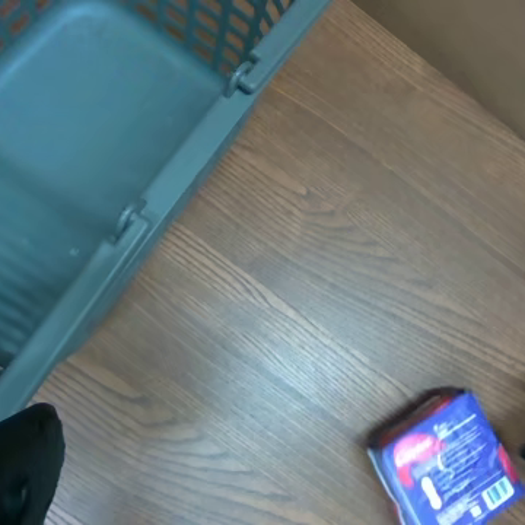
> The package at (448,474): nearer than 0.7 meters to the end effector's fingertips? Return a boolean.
True
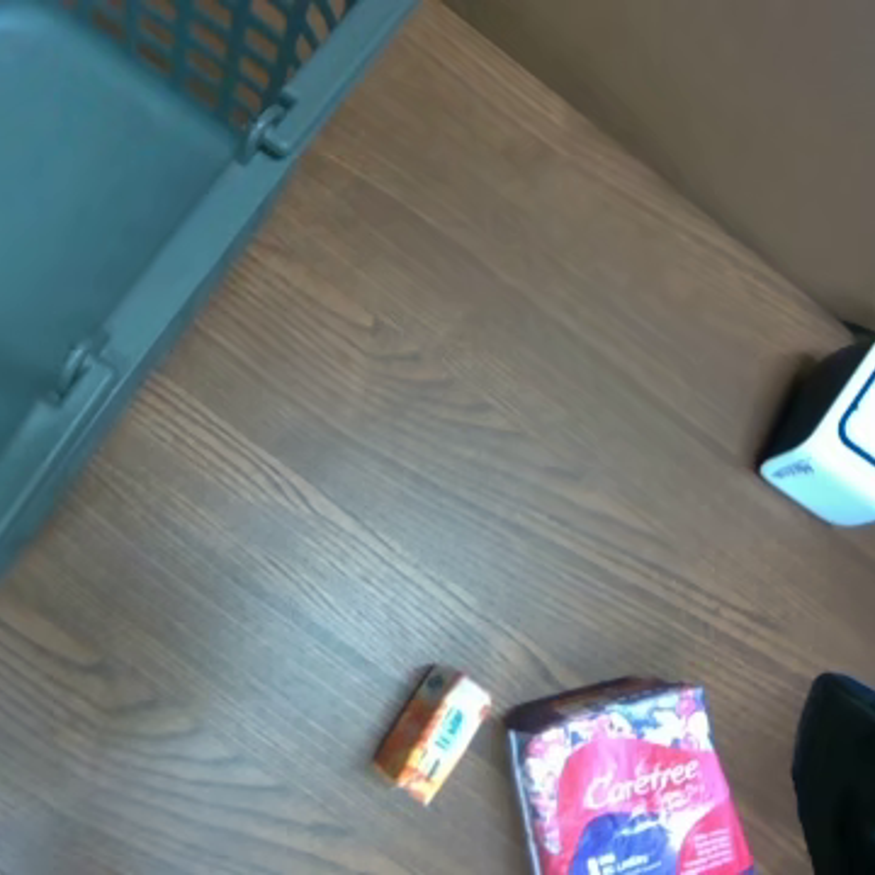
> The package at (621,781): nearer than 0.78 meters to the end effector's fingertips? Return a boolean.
True
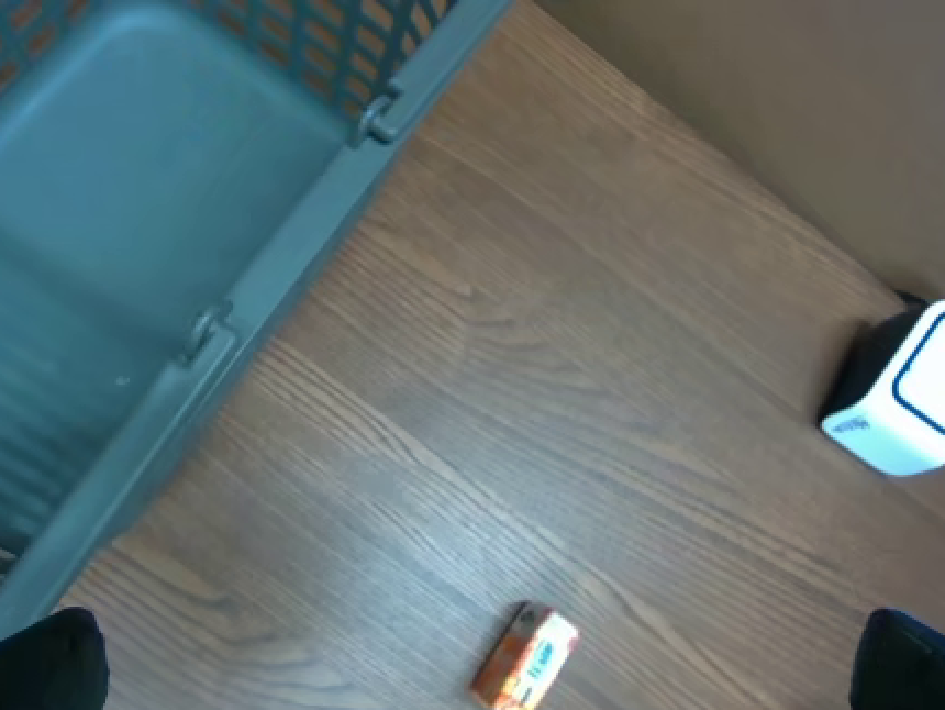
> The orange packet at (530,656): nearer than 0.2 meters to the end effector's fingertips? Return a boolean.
False
